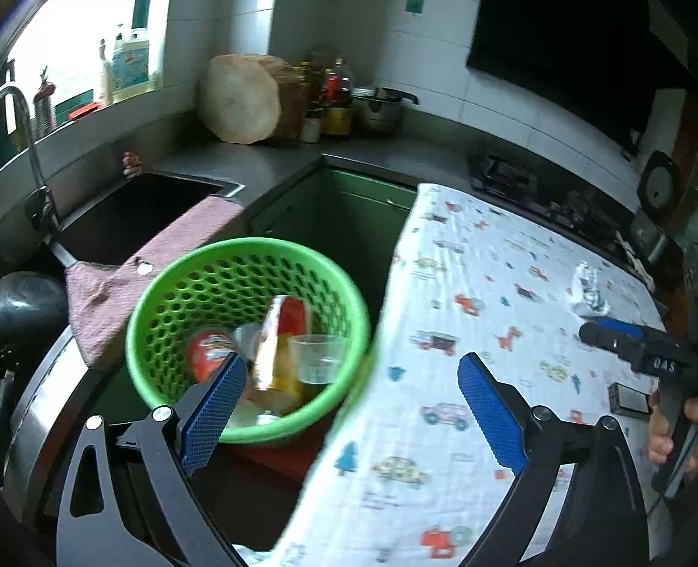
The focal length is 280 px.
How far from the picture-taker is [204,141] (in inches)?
30.03

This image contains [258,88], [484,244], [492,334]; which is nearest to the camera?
[492,334]

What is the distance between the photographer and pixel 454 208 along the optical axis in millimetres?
547

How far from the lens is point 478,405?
9.0 centimetres

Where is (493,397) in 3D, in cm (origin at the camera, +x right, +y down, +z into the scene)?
(4.9, 3.9, 8.0)

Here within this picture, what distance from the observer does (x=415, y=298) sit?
13.43 inches

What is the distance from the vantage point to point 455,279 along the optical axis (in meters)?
0.378

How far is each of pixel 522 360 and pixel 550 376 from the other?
51 millimetres

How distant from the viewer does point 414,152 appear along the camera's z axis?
85.8 cm

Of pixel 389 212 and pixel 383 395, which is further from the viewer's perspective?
pixel 389 212

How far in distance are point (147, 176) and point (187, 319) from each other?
0.524 metres

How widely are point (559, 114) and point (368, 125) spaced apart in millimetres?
852

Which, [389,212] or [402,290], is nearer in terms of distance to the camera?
[402,290]

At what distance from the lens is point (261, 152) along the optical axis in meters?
0.693

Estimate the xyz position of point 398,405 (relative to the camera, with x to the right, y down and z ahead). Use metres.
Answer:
(0.046, 0.115, 0.239)

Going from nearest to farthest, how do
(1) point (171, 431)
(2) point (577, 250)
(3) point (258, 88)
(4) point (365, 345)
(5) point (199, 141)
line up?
(1) point (171, 431) < (4) point (365, 345) < (2) point (577, 250) < (3) point (258, 88) < (5) point (199, 141)

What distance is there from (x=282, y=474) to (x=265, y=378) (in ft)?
0.842

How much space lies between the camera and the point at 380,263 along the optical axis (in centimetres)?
91.1

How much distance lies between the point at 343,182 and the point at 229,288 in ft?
1.686

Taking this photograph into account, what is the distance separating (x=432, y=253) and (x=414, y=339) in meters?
0.173

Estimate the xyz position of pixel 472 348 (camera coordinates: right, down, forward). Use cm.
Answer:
(14.4, 7.7, 29.4)

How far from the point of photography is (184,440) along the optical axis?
0.061m

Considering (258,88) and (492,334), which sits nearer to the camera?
(492,334)
